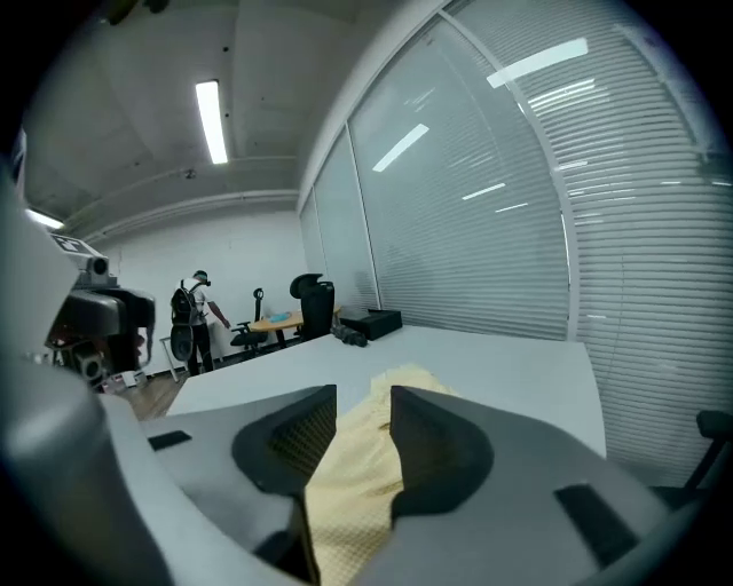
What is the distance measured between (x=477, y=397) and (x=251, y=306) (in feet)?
10.667

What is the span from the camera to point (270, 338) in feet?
8.802

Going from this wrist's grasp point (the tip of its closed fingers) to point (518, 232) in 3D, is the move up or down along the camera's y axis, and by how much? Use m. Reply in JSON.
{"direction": "up", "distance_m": 0.260}

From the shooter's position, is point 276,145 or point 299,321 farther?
point 276,145

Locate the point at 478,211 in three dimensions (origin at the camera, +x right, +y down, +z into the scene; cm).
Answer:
(40.8, -31.6, 53.9)

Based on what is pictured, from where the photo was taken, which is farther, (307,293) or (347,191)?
(347,191)

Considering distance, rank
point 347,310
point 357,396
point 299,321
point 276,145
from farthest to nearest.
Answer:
point 276,145, point 347,310, point 299,321, point 357,396

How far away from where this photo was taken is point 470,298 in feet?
2.130

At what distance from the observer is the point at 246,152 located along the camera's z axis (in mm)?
2040

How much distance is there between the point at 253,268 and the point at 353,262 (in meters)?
2.203

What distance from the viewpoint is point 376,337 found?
711mm

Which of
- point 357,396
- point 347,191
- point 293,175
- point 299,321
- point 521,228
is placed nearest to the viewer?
point 357,396

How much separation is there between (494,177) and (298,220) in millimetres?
3237

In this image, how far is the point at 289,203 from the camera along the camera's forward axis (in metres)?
2.886

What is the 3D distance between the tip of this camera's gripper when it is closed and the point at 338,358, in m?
0.506

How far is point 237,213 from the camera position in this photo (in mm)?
2480

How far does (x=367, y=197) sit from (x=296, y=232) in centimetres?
233.1

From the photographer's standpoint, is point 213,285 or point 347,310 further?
point 213,285

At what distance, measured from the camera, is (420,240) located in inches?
32.08

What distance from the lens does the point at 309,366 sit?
0.541 meters

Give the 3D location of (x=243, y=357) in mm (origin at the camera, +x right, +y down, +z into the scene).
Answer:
(-2012, 990, 2362)

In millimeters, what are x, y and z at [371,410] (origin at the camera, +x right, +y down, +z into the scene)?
(7, 219, 298)

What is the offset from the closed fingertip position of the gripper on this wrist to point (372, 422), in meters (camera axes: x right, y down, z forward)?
(0.016, 0.169, 0.158)

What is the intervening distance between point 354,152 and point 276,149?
2.310 m

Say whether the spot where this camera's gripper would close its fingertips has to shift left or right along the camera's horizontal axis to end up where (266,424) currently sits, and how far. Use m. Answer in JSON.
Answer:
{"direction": "left", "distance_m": 0.031}

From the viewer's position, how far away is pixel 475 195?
527 millimetres

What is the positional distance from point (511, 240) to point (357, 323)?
0.667m
